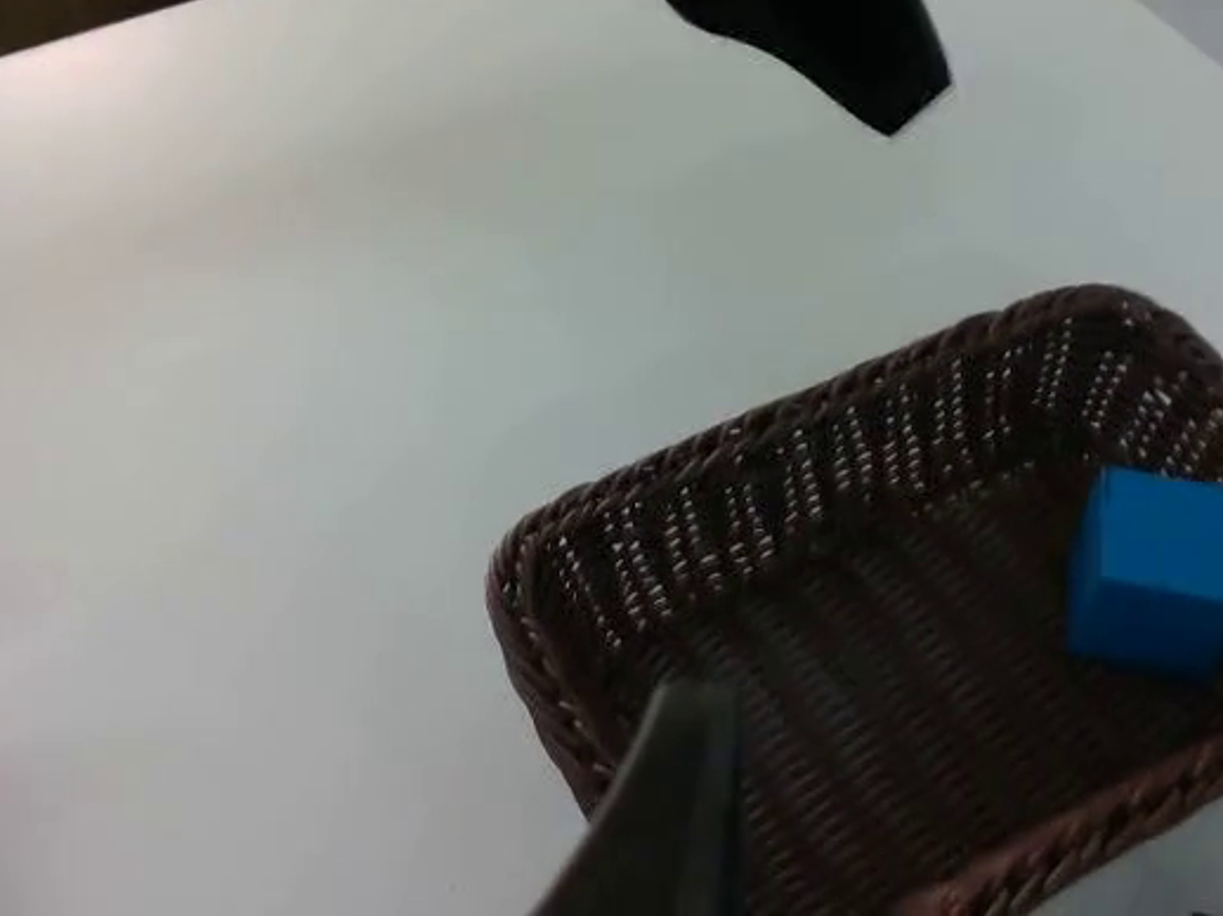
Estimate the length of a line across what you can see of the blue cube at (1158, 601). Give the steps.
Physical span ≈ 7.0 cm
Opposite edges: (1147, 669), (1179, 480)
Span in pixels = √((1179 − 1147)² + (669 − 480)²) = 192 px
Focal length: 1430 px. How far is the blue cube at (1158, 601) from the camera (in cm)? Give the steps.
Distance = focal length × physical span / span in pixels = 1430 × 7.0 / 192 = 52.1 cm
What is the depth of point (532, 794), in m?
0.50
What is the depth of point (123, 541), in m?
0.56
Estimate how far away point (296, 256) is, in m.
0.66
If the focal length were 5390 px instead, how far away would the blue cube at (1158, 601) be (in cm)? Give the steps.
Distance = focal length × physical span / span in pixels = 5390 × 7.0 / 192 = 196.5 cm
